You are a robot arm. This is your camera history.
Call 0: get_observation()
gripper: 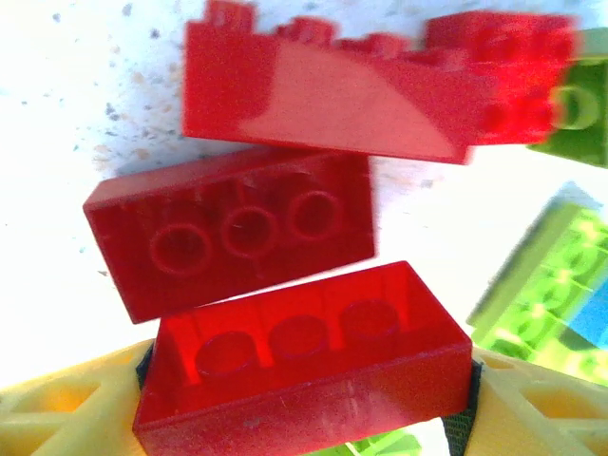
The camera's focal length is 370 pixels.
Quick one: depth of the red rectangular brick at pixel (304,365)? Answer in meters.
0.071
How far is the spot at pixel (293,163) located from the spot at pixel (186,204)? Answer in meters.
0.026
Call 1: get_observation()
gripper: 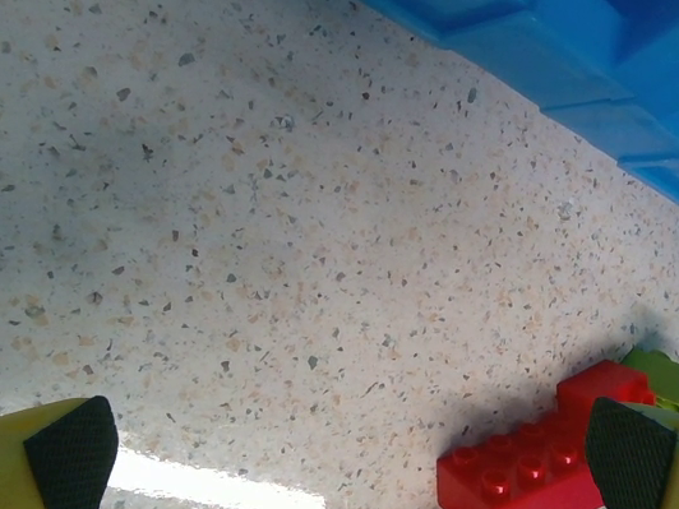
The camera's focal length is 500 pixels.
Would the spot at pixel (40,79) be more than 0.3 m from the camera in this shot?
No
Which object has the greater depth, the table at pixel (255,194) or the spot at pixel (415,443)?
spot at pixel (415,443)
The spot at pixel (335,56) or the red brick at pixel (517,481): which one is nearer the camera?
spot at pixel (335,56)
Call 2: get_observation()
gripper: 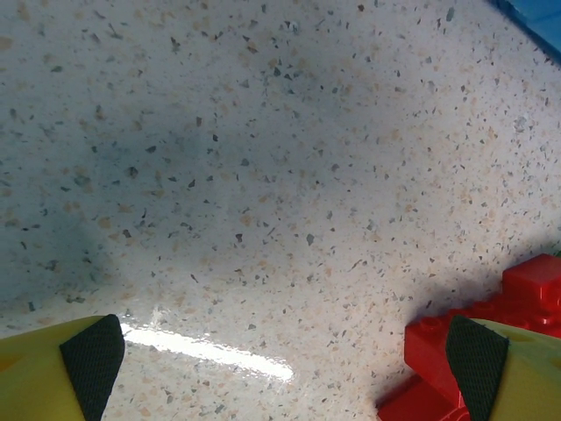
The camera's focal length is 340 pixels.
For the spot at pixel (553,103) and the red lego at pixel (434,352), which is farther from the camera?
spot at pixel (553,103)
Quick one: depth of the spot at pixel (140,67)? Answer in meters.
0.101
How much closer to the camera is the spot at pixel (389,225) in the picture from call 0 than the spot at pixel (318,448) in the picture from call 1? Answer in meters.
0.043
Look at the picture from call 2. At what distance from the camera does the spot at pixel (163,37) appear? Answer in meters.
0.101
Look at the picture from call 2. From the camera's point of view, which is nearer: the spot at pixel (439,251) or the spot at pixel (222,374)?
spot at pixel (222,374)
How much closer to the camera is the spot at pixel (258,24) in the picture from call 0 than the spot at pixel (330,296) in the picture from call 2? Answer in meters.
0.049
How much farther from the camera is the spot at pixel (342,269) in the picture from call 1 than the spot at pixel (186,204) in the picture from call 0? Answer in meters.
0.077
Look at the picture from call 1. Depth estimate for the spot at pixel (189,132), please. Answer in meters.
0.135
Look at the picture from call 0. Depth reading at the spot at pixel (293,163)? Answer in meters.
0.085
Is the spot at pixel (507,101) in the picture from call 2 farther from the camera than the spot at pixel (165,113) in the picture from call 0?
Yes
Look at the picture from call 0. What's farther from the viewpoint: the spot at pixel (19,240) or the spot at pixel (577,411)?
spot at pixel (19,240)
